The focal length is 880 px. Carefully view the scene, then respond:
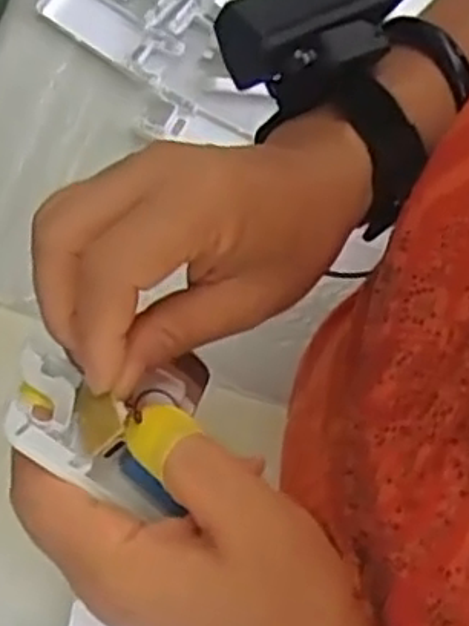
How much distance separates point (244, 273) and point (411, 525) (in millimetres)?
95

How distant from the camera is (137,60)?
624mm

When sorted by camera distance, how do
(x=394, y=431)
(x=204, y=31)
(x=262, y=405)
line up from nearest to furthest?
1. (x=394, y=431)
2. (x=262, y=405)
3. (x=204, y=31)

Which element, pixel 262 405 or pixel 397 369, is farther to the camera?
pixel 262 405

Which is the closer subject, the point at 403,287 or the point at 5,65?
the point at 403,287

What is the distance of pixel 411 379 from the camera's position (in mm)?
301

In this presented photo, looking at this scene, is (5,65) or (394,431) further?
(5,65)

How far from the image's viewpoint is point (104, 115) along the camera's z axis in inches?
23.85

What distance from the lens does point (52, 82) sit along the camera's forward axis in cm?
62.1

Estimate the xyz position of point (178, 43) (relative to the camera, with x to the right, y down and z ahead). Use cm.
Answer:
(-4.0, -19.2, 62.6)

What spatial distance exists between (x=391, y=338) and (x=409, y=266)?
26 mm

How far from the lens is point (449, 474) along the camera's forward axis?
0.269 meters

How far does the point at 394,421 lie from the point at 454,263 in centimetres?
5.6

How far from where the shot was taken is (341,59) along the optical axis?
1.052 feet

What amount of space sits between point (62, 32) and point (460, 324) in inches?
17.23

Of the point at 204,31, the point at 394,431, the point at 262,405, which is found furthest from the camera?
the point at 204,31

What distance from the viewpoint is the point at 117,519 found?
26.5 centimetres

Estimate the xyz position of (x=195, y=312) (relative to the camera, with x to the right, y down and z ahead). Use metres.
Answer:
(-0.013, 0.000, 0.294)

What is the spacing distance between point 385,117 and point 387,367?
0.306 feet

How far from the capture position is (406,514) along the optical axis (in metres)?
0.280

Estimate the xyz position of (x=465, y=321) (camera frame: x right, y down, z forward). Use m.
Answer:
(0.073, 0.003, 0.288)

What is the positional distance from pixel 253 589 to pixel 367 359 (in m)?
0.098

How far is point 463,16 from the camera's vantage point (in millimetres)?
394
